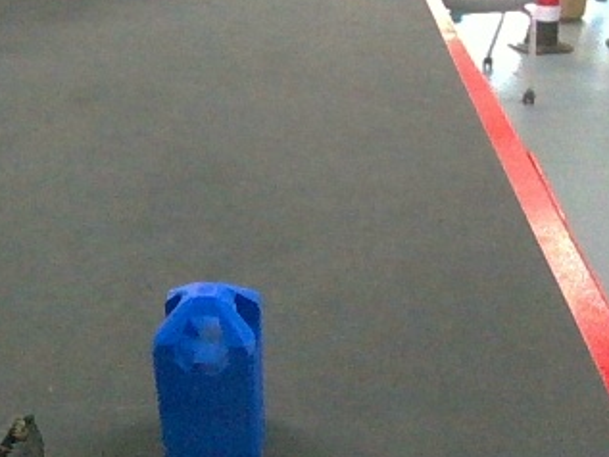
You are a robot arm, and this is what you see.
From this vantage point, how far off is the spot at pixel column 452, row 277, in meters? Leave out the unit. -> 0.553
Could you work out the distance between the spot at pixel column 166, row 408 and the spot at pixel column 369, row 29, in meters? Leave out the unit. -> 0.907
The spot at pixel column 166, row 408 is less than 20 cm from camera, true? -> Nope
